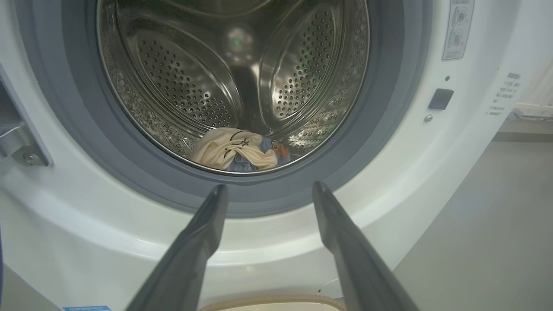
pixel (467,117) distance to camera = 0.21 m
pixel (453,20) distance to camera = 0.16 m
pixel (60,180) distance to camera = 0.20 m
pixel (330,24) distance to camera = 0.48 m
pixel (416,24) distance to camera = 0.16 m
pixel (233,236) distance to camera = 0.26 m
